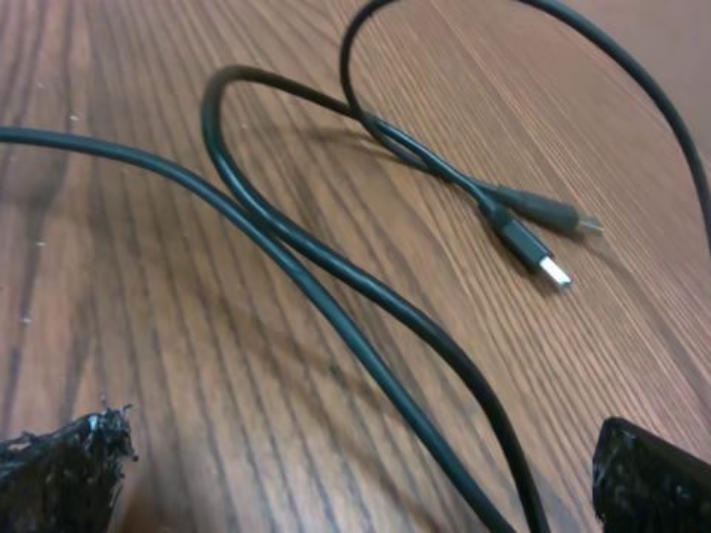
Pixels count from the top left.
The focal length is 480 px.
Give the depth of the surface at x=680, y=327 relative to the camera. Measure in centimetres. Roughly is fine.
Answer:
20 cm
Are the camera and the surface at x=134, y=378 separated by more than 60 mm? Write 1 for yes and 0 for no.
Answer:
1
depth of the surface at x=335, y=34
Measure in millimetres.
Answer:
258 mm
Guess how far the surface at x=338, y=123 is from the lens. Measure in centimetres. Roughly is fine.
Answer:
21 cm
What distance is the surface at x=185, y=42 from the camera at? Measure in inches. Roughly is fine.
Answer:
8 in
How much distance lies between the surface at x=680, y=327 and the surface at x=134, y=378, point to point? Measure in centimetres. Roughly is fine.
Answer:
21 cm
